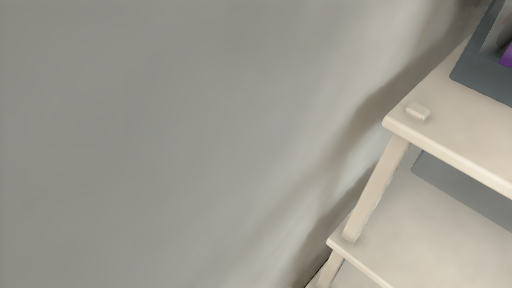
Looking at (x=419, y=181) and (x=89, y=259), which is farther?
(x=419, y=181)

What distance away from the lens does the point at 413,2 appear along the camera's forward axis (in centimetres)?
78.6

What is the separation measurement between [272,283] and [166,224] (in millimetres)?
921

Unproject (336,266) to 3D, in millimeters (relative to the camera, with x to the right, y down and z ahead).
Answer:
(299, 455, 1350)

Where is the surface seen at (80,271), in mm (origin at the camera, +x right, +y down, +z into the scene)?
(-190, 138, 393)

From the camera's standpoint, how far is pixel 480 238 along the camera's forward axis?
4.246ft

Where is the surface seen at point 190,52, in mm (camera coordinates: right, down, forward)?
(-61, -86, 341)

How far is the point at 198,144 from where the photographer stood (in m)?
0.437

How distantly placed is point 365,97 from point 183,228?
585 millimetres

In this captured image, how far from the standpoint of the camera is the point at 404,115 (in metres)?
0.849

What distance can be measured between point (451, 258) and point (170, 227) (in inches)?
43.24

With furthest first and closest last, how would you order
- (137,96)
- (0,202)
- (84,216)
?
1. (84,216)
2. (137,96)
3. (0,202)

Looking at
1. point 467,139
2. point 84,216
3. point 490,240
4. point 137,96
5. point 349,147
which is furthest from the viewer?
point 490,240

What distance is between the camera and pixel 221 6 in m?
0.339

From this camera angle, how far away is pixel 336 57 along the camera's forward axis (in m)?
0.621

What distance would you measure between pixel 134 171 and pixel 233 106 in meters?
0.145

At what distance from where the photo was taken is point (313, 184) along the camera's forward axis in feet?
3.202

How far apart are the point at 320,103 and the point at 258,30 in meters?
0.305

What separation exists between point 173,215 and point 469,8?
4.560ft

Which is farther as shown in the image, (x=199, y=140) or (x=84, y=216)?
(x=199, y=140)

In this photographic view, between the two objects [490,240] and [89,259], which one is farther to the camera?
[490,240]

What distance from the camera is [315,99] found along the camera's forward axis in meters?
0.651

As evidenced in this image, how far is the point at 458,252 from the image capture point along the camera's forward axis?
1.244 m
